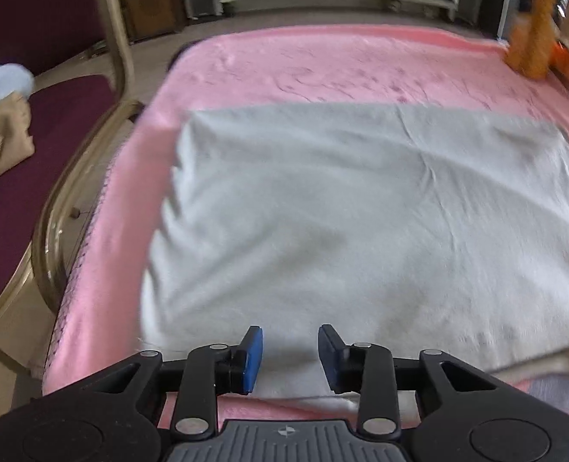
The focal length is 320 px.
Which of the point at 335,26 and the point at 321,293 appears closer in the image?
the point at 321,293

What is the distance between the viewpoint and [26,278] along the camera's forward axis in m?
0.203

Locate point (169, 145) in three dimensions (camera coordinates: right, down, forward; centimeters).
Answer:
(-10.7, -8.1, 27.8)

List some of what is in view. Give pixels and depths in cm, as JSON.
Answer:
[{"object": "pink blanket", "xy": [328, 65], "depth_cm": 36.6}, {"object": "white garment", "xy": [371, 220], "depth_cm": 19.6}]

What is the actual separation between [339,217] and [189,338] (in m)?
0.114

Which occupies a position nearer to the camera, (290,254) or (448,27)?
(290,254)

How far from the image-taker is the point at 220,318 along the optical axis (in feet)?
0.534

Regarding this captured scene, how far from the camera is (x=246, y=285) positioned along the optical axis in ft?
0.569

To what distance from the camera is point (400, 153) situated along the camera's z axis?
9.37 inches

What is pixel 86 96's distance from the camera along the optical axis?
303 millimetres

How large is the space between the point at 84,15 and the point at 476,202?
20.87 inches

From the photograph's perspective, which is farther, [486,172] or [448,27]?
[448,27]

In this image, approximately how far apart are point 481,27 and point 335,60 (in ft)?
7.523

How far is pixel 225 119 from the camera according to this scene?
0.831 ft

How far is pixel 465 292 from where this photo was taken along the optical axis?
0.163 metres

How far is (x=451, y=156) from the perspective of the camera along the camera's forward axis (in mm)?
243

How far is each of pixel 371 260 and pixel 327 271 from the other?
2.7cm

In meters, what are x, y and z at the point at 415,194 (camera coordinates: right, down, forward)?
(0.091, -0.027, 0.210)
